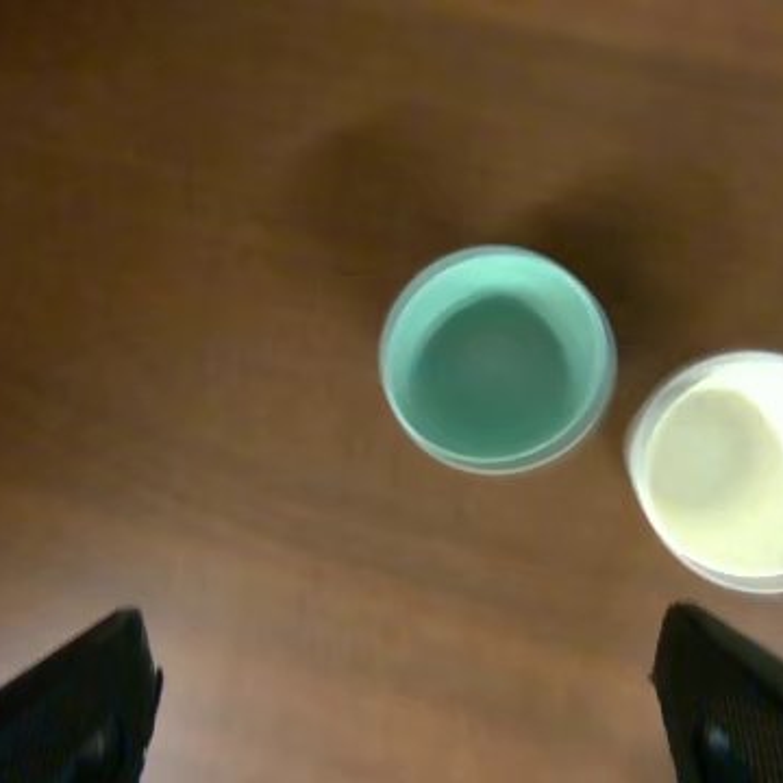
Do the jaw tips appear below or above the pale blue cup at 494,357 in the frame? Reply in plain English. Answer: The jaw tips appear below the pale blue cup at 494,357 in the frame.
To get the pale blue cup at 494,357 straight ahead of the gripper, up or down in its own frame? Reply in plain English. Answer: The gripper should go down.
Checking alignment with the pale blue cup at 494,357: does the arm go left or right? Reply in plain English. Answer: That's right.
